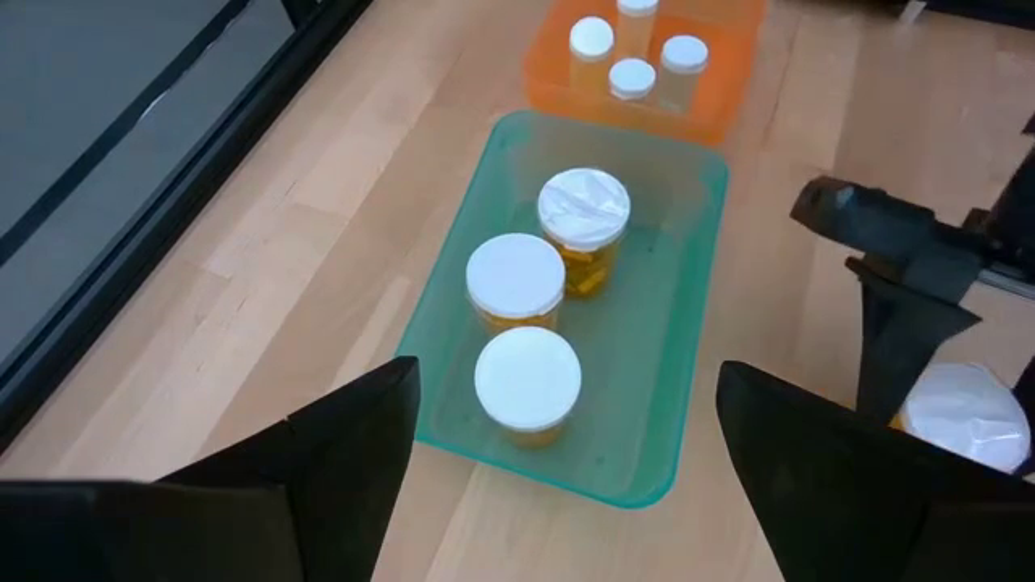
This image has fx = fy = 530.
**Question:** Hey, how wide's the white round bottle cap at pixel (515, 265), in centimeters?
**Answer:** 4.4

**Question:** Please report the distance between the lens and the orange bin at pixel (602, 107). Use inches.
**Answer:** 11.9

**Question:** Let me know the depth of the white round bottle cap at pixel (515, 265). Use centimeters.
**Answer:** 24.3

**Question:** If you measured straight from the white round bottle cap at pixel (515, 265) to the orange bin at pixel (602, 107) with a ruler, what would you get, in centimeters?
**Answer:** 12.3

